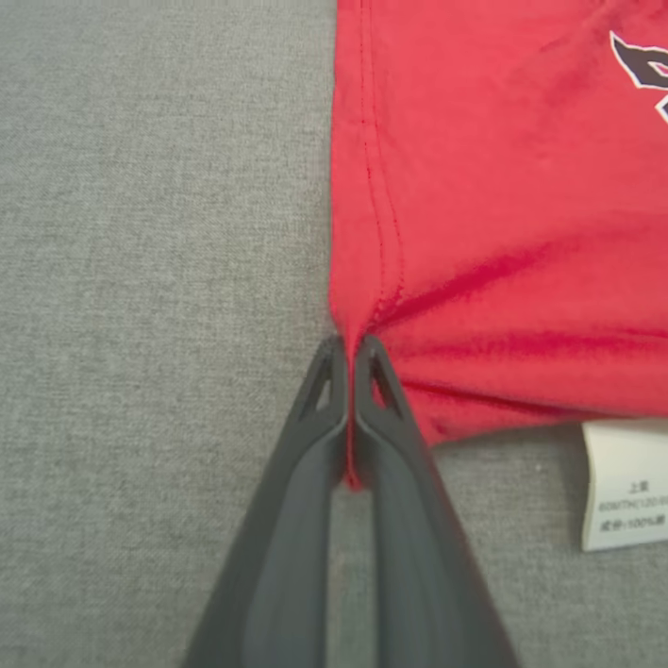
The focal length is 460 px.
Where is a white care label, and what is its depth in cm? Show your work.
Pixel: (629, 480)
Endpoints: (632, 420), (632, 545)
Apparent size = 545 - 420 = 125 px
True size: about 3.1 cm
Distance from the camera = focal length * true size / apparent size = 460 * 3.1 / 125 = 11.4 cm
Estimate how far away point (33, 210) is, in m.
0.147
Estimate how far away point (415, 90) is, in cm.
19.0
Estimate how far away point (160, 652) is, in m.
0.096
